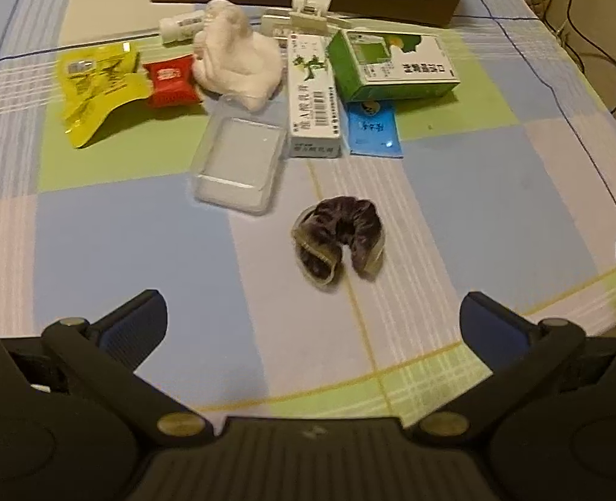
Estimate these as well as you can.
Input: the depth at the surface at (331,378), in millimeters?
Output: 283mm, roughly.
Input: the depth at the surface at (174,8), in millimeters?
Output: 408mm, roughly.
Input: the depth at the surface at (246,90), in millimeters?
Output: 351mm, roughly.
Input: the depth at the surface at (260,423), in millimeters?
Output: 65mm, roughly.
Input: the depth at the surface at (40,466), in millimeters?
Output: 49mm, roughly.
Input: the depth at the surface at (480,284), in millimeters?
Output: 325mm, roughly.
